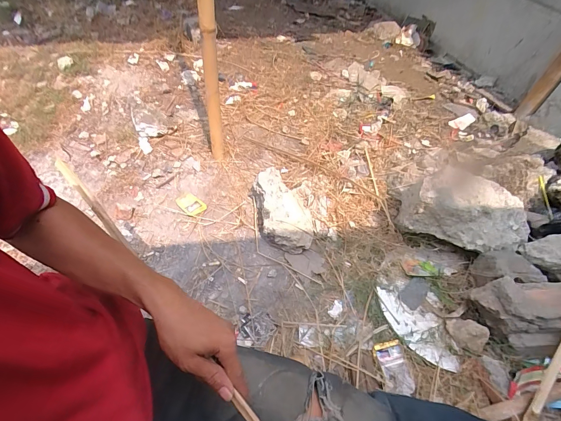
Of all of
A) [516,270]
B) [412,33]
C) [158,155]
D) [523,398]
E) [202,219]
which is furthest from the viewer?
[412,33]

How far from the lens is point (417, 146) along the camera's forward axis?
4.383ft

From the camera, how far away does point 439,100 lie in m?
1.56

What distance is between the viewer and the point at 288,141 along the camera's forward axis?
1.30m

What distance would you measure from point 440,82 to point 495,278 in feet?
4.26

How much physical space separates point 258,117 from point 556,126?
1.29 m

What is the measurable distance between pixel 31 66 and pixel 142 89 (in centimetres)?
53.4

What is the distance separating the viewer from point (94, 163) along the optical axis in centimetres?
110.1

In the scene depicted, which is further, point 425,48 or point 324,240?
point 425,48

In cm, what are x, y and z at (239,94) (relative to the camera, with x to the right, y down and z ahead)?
(-18.6, -53.4, 140.1)

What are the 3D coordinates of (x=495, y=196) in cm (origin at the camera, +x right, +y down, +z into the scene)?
(64.5, -4.1, 91.5)

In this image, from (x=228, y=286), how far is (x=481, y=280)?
0.70 meters

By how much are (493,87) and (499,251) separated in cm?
114.9

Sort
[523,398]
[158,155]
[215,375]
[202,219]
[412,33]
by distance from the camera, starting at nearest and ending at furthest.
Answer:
[215,375] → [523,398] → [202,219] → [158,155] → [412,33]

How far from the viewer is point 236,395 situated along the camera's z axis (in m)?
0.36

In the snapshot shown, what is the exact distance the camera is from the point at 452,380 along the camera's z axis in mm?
722

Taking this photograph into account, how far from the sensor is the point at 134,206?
1014mm

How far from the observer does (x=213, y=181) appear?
1.11 m

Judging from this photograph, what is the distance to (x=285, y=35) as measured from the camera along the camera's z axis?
74.95 inches

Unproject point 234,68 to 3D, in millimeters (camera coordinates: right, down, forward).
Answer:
(-231, -718, 1548)

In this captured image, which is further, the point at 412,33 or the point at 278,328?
the point at 412,33

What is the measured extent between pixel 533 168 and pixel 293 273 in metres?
0.91

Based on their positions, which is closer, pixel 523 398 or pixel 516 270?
pixel 523 398
